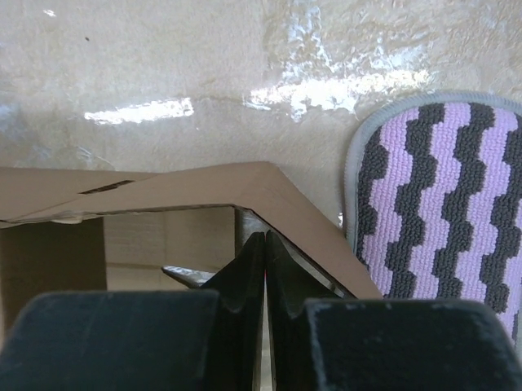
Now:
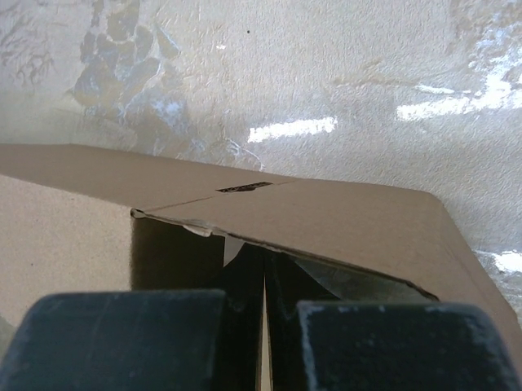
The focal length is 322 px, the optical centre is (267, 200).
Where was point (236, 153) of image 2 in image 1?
[88, 160]
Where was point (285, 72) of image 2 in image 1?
[131, 83]
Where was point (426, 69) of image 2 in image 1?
[249, 90]
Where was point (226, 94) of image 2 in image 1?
[69, 100]
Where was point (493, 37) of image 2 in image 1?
[293, 70]
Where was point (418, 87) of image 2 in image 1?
[245, 104]
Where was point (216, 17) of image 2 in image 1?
[47, 18]
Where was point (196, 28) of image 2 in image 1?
[21, 26]
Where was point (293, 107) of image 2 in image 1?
[141, 116]
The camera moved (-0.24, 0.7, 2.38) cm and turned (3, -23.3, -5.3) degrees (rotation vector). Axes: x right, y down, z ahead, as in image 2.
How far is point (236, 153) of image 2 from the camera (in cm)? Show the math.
In image 1: (88, 160)
Lens distortion: small
Without the rotation = (88, 160) rotated by (-3, 23.3, 5.3) degrees = (238, 172)
Parallax in y = 172 - 153 = 19 px
Pixels from centre = 172 - 200 = -28 px
Depth = (focal length · move down - pixels from centre · move ahead) / parallax = (322 · 0.7 - (-28) · 2.38) / 19 = (225.4 - (-66.64)) / 19 = 292.04 / 19 = 15.4 cm
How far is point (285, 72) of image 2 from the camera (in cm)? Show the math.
In image 1: (131, 83)
Lens distortion: small
Without the rotation = (131, 83) rotated by (-3, 23.3, 5.3) degrees = (280, 104)
Parallax in y = 104 - 72 = 32 px
Pixels from centre = 104 - 200 = -96 px
Depth = (focal length · move down - pixels from centre · move ahead) / parallax = (322 · 0.7 - (-96) · 2.38) / 32 = (225.4 - (-228.48)) / 32 = 453.88 / 32 = 14.2 cm
